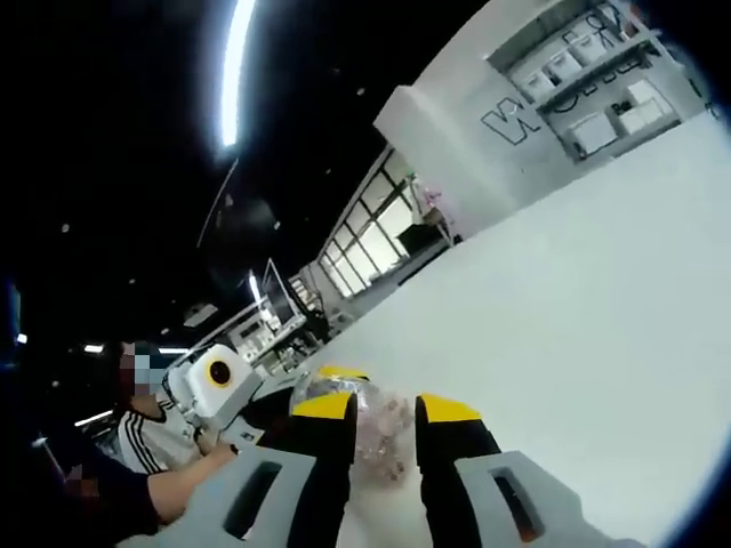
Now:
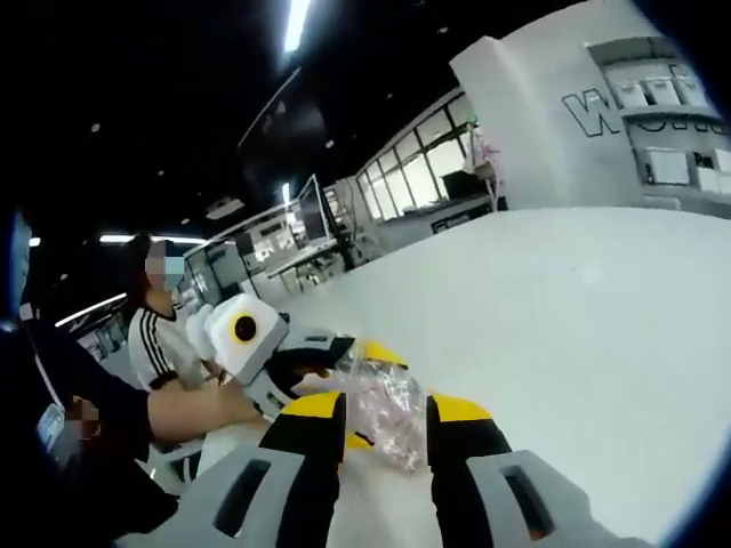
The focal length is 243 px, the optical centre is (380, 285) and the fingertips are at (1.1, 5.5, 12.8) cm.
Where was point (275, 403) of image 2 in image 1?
[250, 439]
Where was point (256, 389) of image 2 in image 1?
[233, 432]
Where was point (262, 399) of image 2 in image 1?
[238, 439]
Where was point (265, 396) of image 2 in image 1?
[241, 436]
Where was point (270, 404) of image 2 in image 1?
[245, 442]
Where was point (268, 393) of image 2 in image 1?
[244, 433]
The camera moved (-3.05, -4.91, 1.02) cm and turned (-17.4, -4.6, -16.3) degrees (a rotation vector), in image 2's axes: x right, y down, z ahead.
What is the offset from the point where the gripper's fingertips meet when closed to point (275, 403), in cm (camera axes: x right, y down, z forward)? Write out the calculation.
Same point in image 1: (250, 439)
Lens distortion: too large to triangulate
Depth ≈ 17.0 cm
Right of the camera ≈ -8.7 cm
Down from the camera ≈ 9.8 cm
From the fingertips = (right, down, depth) - fingertips = (-8.7, 9.8, 17.0) - (1.1, 5.5, 12.8) = (-9.8, 4.3, 4.2) cm
Would closing now pinch that exact spot? no
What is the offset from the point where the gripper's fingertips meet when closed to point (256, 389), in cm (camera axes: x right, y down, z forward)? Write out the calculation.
Same point in image 1: (233, 432)
Lens distortion: too large to triangulate
Depth ≈ 17.1 cm
Right of the camera ≈ -10.4 cm
Down from the camera ≈ 8.8 cm
From the fingertips = (right, down, depth) - fingertips = (-10.4, 8.8, 17.1) - (1.1, 5.5, 12.8) = (-11.5, 3.3, 4.3) cm
Would closing now pinch that exact spot? no
